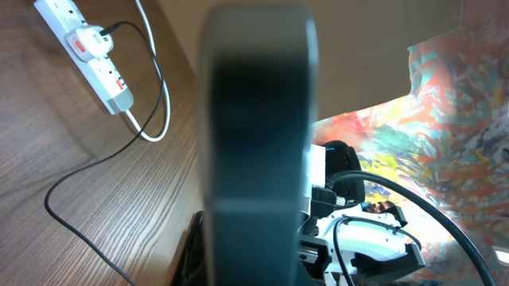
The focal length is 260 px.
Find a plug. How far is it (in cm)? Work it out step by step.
Pixel: (91, 44)
Endpoints: (74, 52), (100, 33)
Size in the image = √((100 - 74)² + (52 - 33)²) = 32 px
Physical size ≈ 5.0 cm
Depth = focal length × physical size / size in the image = 260 × 5.0 / 32 = 40.6 cm
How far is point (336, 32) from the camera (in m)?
0.762
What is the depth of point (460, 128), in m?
2.495
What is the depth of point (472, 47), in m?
2.117
